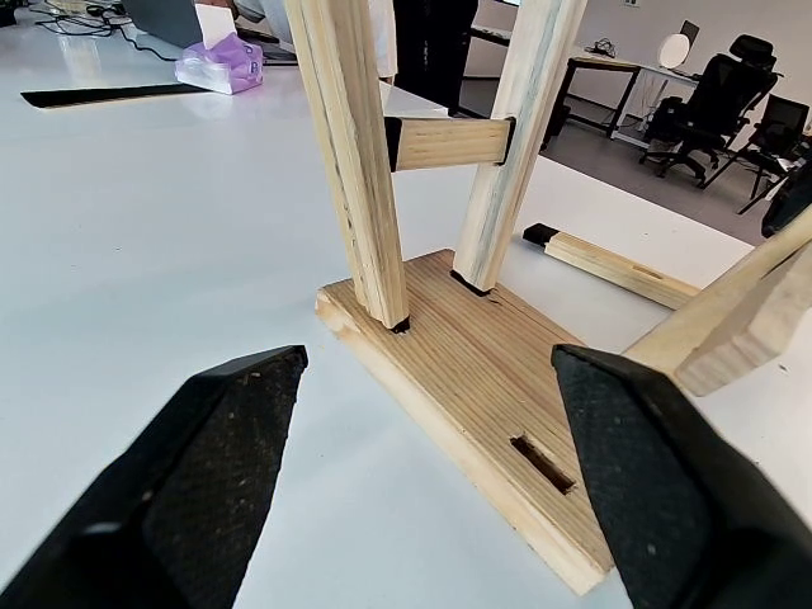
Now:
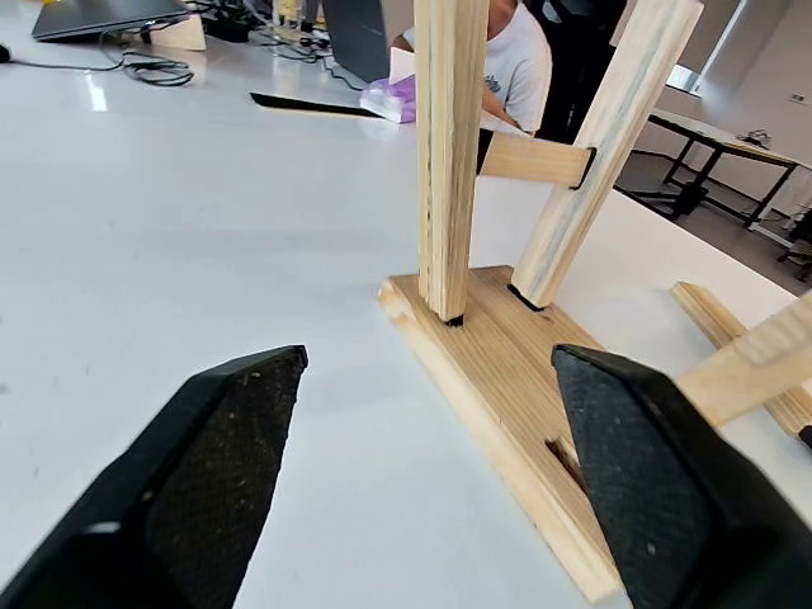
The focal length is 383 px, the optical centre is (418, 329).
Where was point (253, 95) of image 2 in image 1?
[26, 95]
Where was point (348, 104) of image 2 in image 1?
[163, 81]
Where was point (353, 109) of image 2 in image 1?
[170, 87]
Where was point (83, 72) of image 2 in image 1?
out of view
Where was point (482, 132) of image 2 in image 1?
moved
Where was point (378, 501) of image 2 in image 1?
out of view
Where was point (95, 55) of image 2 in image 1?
out of view
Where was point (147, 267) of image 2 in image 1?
out of view
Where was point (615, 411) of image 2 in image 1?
on the gripper
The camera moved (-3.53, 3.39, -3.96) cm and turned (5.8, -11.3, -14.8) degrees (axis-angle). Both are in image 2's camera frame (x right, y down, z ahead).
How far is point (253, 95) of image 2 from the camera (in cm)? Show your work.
Same point in image 1: (26, 95)
Lens distortion: too large to triangulate
Depth by eye ≈ 62.8 cm
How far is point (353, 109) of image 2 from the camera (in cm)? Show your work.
Same point in image 1: (170, 87)
Lens distortion: small
Without the rotation = (170, 87) rotated by (-5.8, 11.3, 14.8) degrees = (330, 117)
Shift in x = 330 - 353 = -23 px
Pixels from centre = 330 - 418 = -88 px
Depth = (focal length · move right - pixels from centre · move ahead) / shift = (383 · (-3.53) - (-88) · (-3.96)) / (-23) = (-1351.99 - 348.48) / (-23) = -1700.47 / (-23) = 73.9 cm
